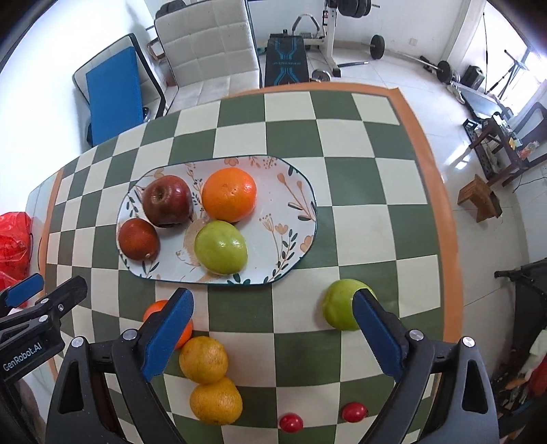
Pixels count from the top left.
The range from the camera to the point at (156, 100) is 0.77 m.
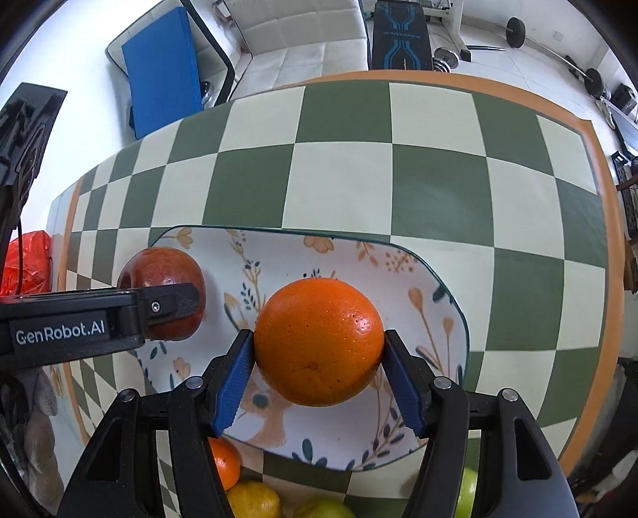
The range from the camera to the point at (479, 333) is 0.14 m.
